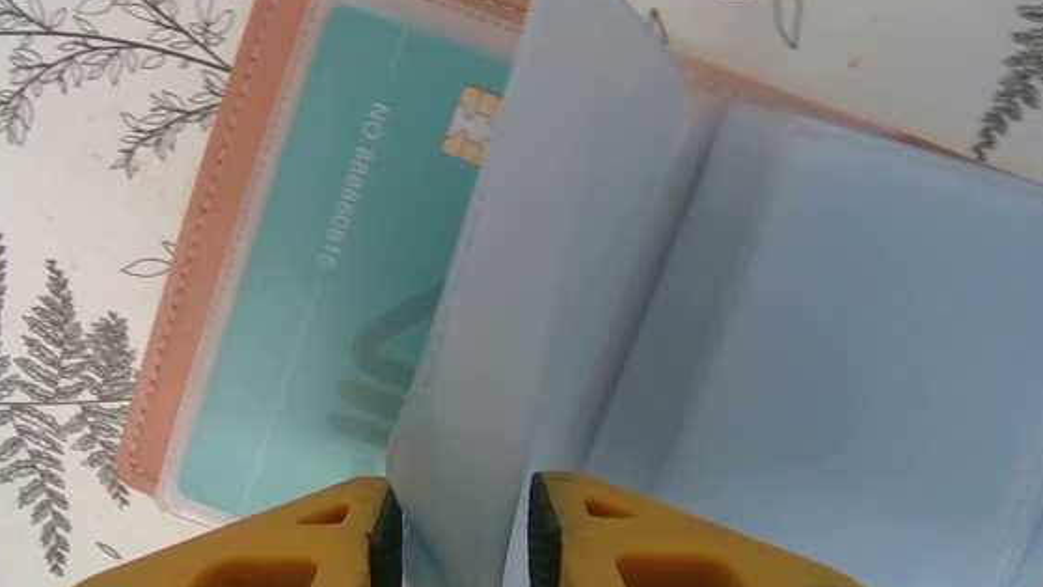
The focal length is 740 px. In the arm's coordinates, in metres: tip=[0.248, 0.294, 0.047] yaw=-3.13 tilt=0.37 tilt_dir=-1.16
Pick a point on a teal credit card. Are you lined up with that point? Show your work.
Teal credit card: at (339, 267)
Going straight down, the gripper lands at: (466, 512)
Offset right in the picture ≈ -0.026 m
Offset up in the picture ≈ 0.026 m
Picture right, in the arm's axes = (cos(yaw), sin(yaw)) = (cos(-3.13), sin(-3.13)) = (-1.000, -0.012)
Picture up, in the arm's axes = (-sin(yaw), cos(yaw)) = (0.012, -1.000)
Move = offset right × picture right + offset up × picture up = -0.026 × (-1.000, -0.012) + 0.026 × (0.012, -1.000) = (0.026, -0.026) m
New position = tip + move = (0.248, 0.294) + (0.026, -0.026) = (0.274, 0.268) m
Distance to move = √(0.026² + (-0.026)²) = 0.037 m
Lined up (within 0.02 m)? 0.037 ≥ 0.02, so no
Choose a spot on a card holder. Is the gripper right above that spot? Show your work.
Card holder: at (231, 172)
Going straight down, the gripper lands at: (466, 512)
Offset right in the picture ≈ -0.046 m
Offset up in the picture ≈ 0.043 m
Picture right, in the arm's axes = (cos(yaw), sin(yaw)) = (cos(-3.13), sin(-3.13)) = (-1.000, -0.012)
Picture up, in the arm's axes = (-sin(yaw), cos(yaw)) = (0.012, -1.000)
Move = offset right × picture right + offset up × picture up = -0.046 × (-1.000, -0.012) + 0.043 × (0.012, -1.000) = (0.047, -0.042) m
New position = tip + move = (0.248, 0.294) + (0.047, -0.042) = (0.295, 0.252) m
Distance to move = √(0.047² + (-0.042)²) = 0.063 m
Lined up (within 0.02 m)? 0.063 ≥ 0.02, so no
